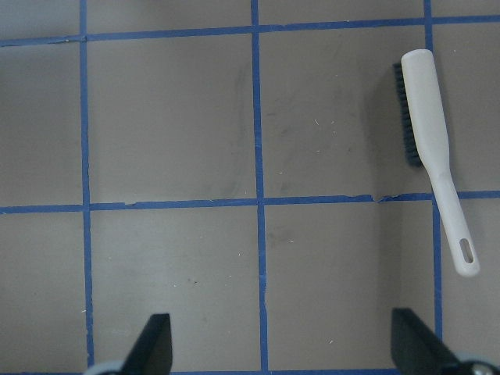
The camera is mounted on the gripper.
- What's the straight-line gap from fingertip to the brush handle seen at (464, 255)? A rough figure will do. Say it as you would aloud.
- Thirty-three centimetres.
